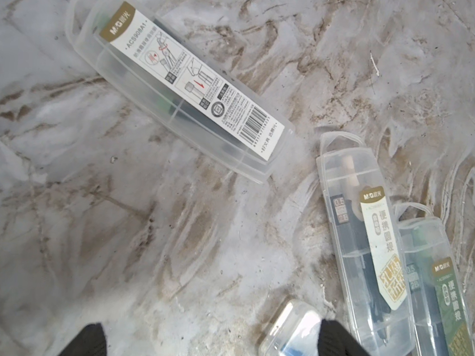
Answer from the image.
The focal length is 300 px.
In which direction and by how much should the end effector translate sideways to align with the green label near (x=447, y=289)?

right by 160 mm

What's the depth of the green label near (x=447, y=289) in this frame?

approx. 209 mm

